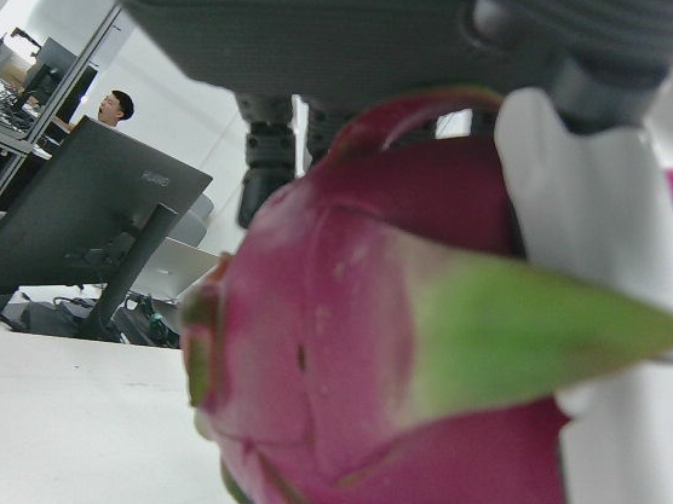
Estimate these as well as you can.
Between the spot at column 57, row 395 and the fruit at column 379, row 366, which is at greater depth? the spot at column 57, row 395
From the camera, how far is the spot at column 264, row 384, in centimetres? ~9.5 cm
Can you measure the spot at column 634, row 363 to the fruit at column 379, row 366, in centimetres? ~3.4 cm
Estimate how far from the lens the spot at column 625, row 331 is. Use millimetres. ~64 mm
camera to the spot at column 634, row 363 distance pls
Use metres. ~0.064 m
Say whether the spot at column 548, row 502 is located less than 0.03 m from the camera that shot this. no
